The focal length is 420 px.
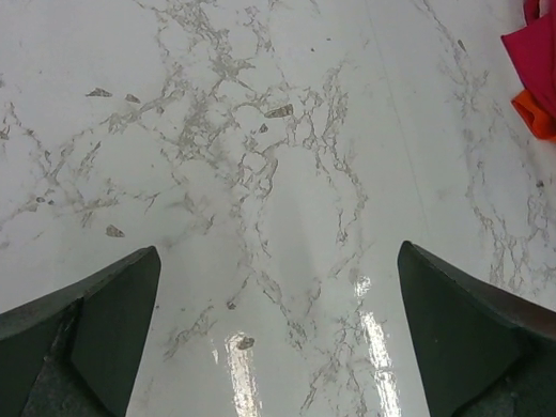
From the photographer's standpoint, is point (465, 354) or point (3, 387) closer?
point (3, 387)

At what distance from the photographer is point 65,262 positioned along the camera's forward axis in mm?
234

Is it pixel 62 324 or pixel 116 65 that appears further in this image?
pixel 116 65

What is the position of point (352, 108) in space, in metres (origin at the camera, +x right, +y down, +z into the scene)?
(0.062, -0.083, 0.346)

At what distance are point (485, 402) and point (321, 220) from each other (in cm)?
22.1

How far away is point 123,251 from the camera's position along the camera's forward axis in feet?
0.810

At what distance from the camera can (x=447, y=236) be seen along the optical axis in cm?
34.7

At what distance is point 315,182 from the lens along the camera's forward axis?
31.2 centimetres

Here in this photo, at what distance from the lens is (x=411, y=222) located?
0.336 meters

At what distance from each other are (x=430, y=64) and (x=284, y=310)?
0.920ft

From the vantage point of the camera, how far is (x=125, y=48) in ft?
0.930

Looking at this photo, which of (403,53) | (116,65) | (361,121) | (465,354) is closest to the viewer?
(465,354)

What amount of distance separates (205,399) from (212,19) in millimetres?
265

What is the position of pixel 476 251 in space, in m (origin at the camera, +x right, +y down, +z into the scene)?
(0.170, 0.037, 0.355)

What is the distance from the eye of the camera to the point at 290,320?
27.5 centimetres

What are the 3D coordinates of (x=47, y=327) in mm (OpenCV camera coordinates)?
(-45, 23, 82)

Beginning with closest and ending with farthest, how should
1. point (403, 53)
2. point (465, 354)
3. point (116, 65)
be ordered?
point (465, 354) < point (116, 65) < point (403, 53)

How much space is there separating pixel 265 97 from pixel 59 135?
14.4 cm

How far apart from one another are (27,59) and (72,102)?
0.121 feet

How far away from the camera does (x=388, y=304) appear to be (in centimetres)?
30.7

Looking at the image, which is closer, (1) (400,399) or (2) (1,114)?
(2) (1,114)

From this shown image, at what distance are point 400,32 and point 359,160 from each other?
0.506ft

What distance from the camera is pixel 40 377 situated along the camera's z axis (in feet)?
0.259
